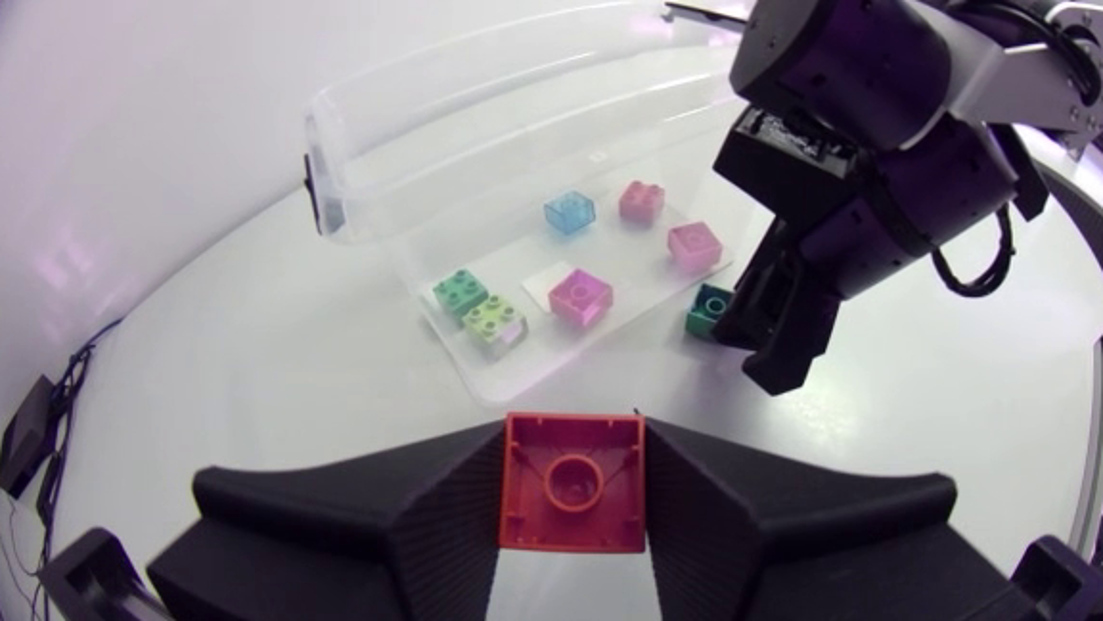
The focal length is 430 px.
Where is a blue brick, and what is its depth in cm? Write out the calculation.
Pixel: (567, 211)
Opposite edges: (548, 225), (593, 202)
Size in the image = √((593 - 548)² + (225 - 202)²) = 51 px
Physical size ≈ 2.2 cm
Depth = focal length × physical size / size in the image = 430 × 2.2 / 51 = 18.5 cm
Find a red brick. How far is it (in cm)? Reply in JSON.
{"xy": [575, 478], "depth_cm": 10.0}
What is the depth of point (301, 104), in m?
0.44
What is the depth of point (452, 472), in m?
0.06
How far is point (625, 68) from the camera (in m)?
0.32
